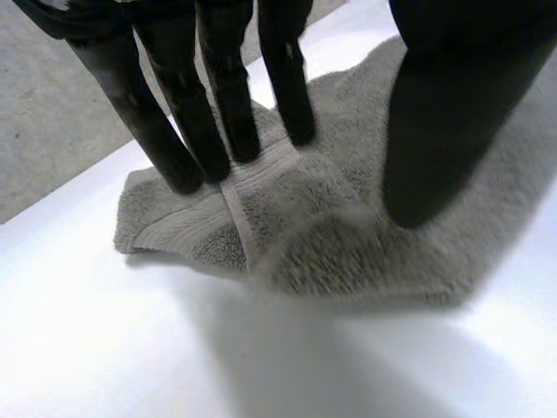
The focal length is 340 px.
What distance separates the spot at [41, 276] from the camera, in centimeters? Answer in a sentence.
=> In camera coordinates, the spot at [41, 276] has a depth of 34.5 cm.
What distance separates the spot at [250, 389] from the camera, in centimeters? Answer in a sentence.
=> In camera coordinates, the spot at [250, 389] has a depth of 18.7 cm.
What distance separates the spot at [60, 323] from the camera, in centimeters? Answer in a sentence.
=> In camera coordinates, the spot at [60, 323] has a depth of 27.4 cm.
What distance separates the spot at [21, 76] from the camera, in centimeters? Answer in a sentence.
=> In camera coordinates, the spot at [21, 76] has a depth of 52.8 cm.
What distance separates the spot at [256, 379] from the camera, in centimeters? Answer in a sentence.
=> In camera coordinates, the spot at [256, 379] has a depth of 18.9 cm.
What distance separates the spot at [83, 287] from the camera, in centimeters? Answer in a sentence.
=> In camera coordinates, the spot at [83, 287] has a depth of 30.0 cm.
